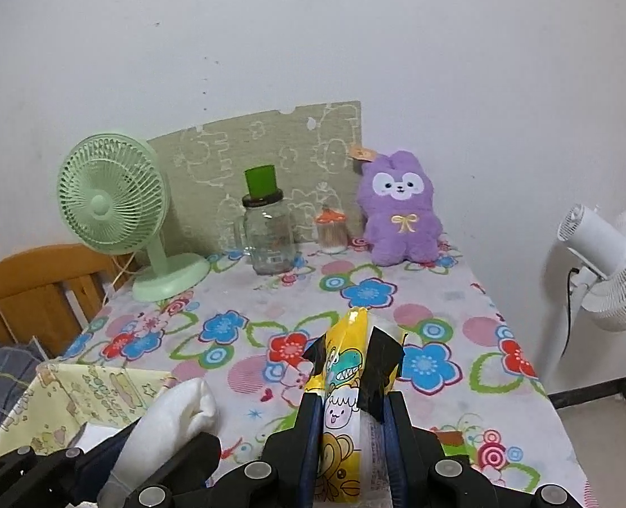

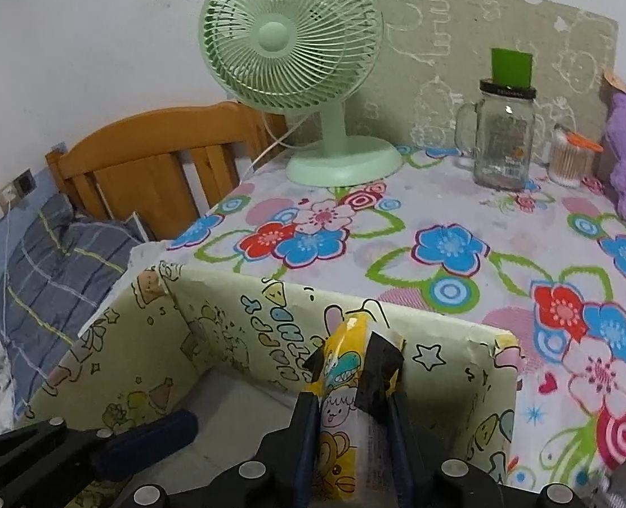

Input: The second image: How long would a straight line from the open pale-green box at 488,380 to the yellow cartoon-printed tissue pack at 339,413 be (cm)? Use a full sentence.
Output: The distance separating the open pale-green box at 488,380 and the yellow cartoon-printed tissue pack at 339,413 is roughly 5.5cm.
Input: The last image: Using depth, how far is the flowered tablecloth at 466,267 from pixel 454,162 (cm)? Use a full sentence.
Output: The vector from the flowered tablecloth at 466,267 to pixel 454,162 has a length of 25.8cm.
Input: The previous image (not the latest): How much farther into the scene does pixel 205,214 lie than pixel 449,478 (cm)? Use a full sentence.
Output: The offset in depth of pixel 205,214 relative to pixel 449,478 is 66.9cm.
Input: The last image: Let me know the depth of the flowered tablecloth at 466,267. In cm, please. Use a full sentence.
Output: The camera is separated from the flowered tablecloth at 466,267 by 28.8cm.
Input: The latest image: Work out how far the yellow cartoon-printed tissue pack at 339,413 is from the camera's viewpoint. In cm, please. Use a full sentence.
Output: The yellow cartoon-printed tissue pack at 339,413 lies at roughly 9.7cm from the camera.
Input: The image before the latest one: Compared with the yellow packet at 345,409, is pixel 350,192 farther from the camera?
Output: Yes.
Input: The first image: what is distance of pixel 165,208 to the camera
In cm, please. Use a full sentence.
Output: From the lens, pixel 165,208 is about 53.4cm away.
